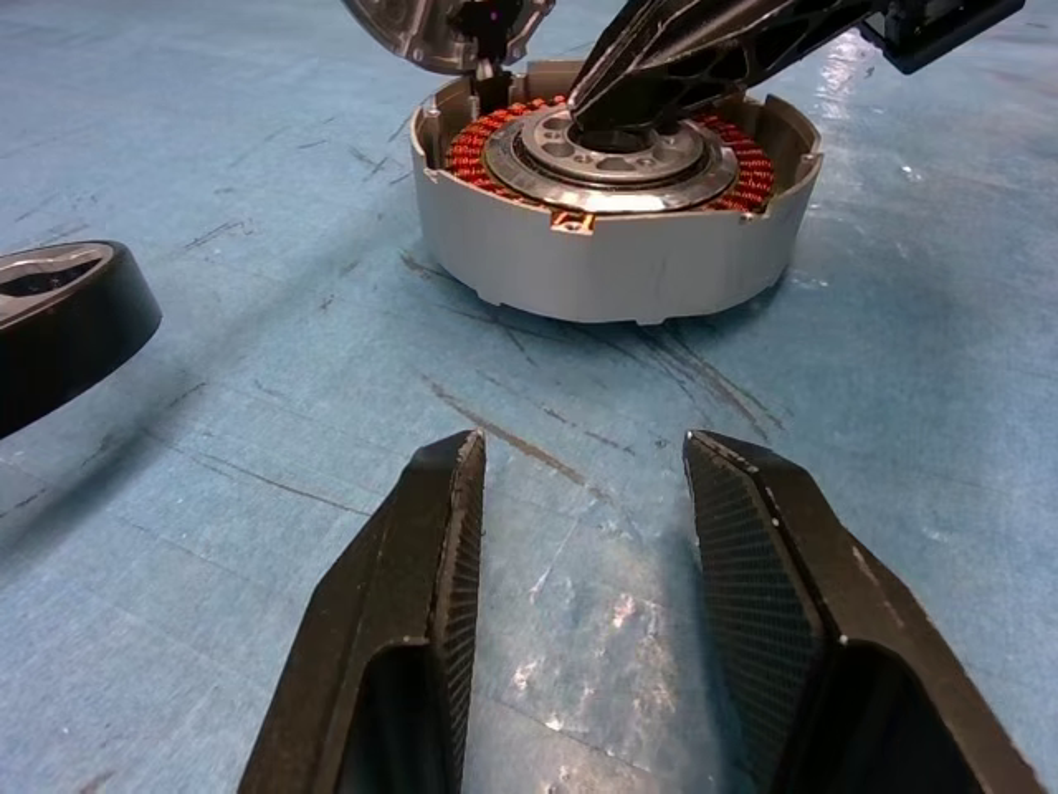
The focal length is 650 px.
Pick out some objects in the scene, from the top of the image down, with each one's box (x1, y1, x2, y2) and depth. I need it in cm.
grey motor stator housing: [412, 61, 822, 324], 12.8 cm
black round ring: [0, 242, 162, 438], 10.5 cm

